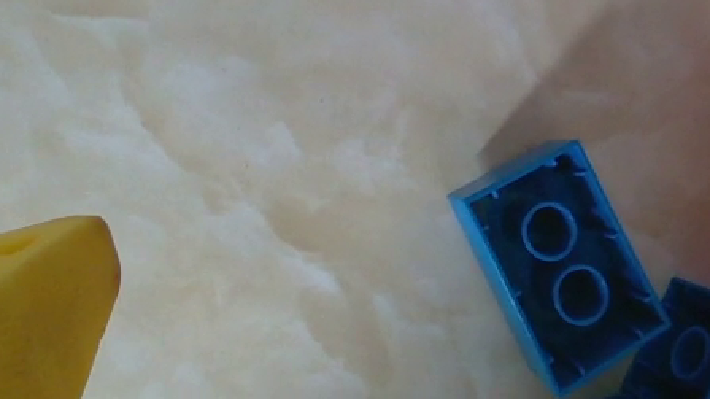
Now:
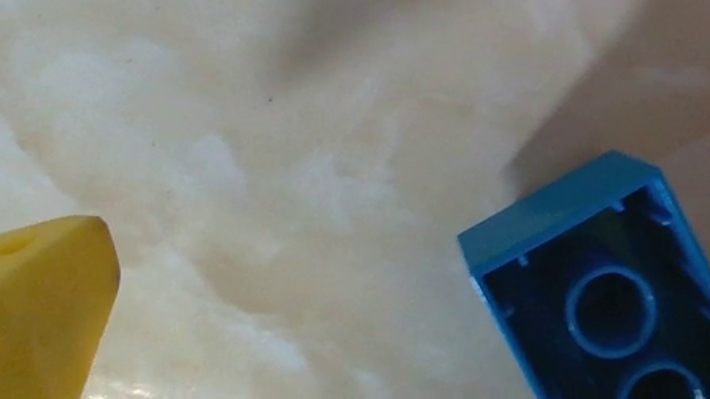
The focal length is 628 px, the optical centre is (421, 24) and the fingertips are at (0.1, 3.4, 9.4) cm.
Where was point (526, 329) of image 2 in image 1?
[496, 241]
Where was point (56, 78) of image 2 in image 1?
[173, 79]
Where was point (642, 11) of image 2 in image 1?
[568, 53]
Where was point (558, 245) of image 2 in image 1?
[516, 188]
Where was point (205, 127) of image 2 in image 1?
[275, 118]
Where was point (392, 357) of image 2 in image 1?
[397, 284]
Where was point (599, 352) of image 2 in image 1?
[542, 257]
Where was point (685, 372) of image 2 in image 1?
[594, 271]
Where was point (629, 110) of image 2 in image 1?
[560, 117]
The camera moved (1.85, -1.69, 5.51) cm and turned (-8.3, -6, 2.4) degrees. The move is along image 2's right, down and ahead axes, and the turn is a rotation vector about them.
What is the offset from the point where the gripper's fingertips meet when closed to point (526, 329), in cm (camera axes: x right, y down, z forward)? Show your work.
In image 1: (496, 241)
Lens distortion: small
With the camera's turn undone = (496, 241) rotated by (8.3, 6, -2.4) degrees = (567, 142)
Disparity in y = 142 − 329 = -187 px
Pixels from centre = 142 − 24 = 118 px
Depth = (focal length × move down − pixels from centre × move ahead) / disparity = (628 × (-1.69) − 118 × 5.51) / (-187) = (-1061.32 − 650.18) / (-187) = -1711.5 / (-187) = 9.2 cm
Right of the camera = (x − centre x) × depth / focal length = (526 − 421) × 9.2 / 628 = 1.5 cm
Down from the camera = (y − centre y) × depth / focal length = (329 − 24) × 9.2 / 628 = 4.5 cm
Offset = (right, down, depth) − fingertips = (1.5, 4.5, 9.2) − (0.1, 3.4, 9.4) = (1.4, 1.1, -0.2) cm
Would the fingertips close on that exact spot? yes
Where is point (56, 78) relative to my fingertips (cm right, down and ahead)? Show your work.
In image 1: (173, 79)
Lens distortion: small
With the camera's turn undone = (173, 79) rotated by (8.3, 6, -2.4) degrees = (248, -4)
Disparity in x = 248 − 56 = 192 px
Pixels from centre = 248 − 421 = -173 px
Depth = (focal length × move right − pixels from centre × move ahead) / disparity = (628 × 1.85 − (-173) × 5.51) / 192 = (1161.8 − (-953.23)) / 192 = 2115.03 / 192 = 11.0 cm
Right of the camera = (x − centre x) × depth / focal length = (56 − 421) × 11.0 / 628 = -6.4 cm
Down from the camera = (y − centre y) × depth / focal length = (78 − 24) × 11.0 / 628 = 0.9 cm
Offset = (right, down, depth) − fingertips = (-6.4, 0.9, 11.0) − (0.1, 3.4, 9.4) = (-6.5, -2.5, 1.6) cm
Would the fingertips close on that exact spot? no
